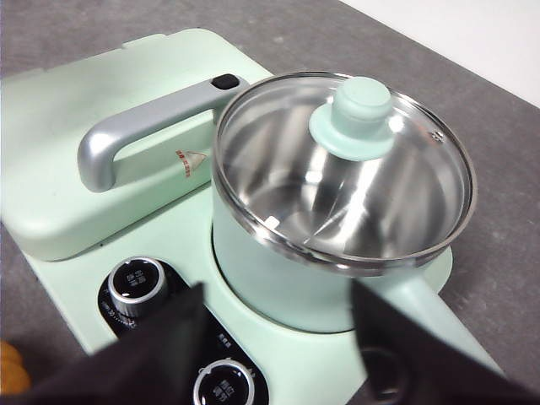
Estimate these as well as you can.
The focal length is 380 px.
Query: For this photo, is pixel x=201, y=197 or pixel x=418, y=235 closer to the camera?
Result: Pixel x=418, y=235
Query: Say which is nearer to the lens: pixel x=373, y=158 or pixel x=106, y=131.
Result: Pixel x=373, y=158
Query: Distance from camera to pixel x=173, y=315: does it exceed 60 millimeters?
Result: Yes
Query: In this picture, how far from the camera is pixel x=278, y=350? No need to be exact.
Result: 239 millimeters
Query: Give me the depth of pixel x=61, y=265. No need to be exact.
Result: 256 millimeters
